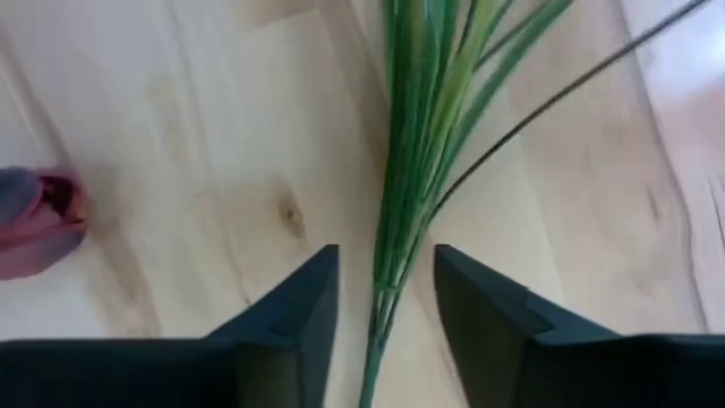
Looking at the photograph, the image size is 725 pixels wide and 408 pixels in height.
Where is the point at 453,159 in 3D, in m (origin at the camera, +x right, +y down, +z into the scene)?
(0.035, -0.016, 0.138)

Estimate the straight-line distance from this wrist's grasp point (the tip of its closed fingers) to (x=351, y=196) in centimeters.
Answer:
3.9

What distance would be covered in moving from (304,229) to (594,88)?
0.122 meters

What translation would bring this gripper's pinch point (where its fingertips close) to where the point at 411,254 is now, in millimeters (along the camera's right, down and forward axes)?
(9, 2, 31)

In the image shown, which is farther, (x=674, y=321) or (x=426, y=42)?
(x=674, y=321)

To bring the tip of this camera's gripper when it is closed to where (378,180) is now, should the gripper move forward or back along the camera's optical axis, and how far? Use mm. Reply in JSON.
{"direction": "forward", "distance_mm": 30}

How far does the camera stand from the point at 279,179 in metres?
0.137

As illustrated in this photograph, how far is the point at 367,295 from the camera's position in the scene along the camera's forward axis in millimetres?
144

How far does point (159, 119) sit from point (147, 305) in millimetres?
70

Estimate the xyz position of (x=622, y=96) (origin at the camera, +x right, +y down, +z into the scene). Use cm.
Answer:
(10.0, -4.0, 14.0)

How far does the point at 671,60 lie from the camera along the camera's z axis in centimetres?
13.9

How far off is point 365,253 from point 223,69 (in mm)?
85

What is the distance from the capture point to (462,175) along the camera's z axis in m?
0.140

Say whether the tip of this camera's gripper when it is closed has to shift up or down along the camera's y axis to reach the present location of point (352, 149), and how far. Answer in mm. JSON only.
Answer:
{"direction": "up", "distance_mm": 38}

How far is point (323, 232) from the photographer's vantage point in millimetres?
140

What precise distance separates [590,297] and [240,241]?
5.59 inches

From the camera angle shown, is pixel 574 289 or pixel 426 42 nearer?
pixel 426 42

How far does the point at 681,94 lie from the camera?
14.1cm

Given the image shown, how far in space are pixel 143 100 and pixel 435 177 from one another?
0.358 feet

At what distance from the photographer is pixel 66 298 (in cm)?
13.8

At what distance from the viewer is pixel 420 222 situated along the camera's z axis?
0.138 m

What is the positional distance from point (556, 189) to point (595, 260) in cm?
3.4

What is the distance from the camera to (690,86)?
0.140 metres

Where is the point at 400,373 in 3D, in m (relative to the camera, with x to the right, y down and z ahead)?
(0.016, 0.070, 0.149)
